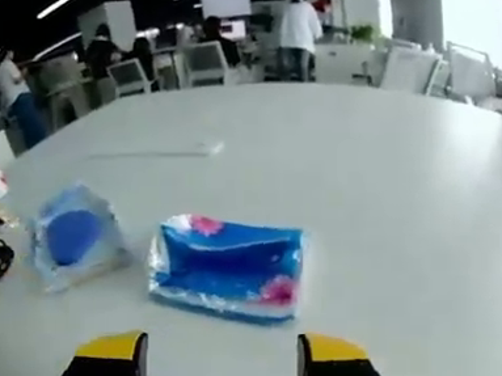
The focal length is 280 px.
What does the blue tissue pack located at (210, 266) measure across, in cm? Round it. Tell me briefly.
The real-world width of the blue tissue pack located at (210, 266) is close to 13 cm.

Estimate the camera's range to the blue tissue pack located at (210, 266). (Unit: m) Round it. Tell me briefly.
The blue tissue pack located at (210, 266) lies at roughly 0.24 m from the camera.

